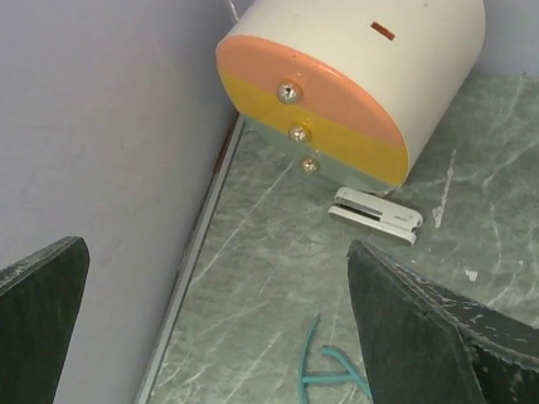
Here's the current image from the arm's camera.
measured depth of the small white clip at (355,207) = 0.592 m
width across the small white clip at (355,207) = 0.038 m
true length of the small white clip at (355,207) = 0.102 m
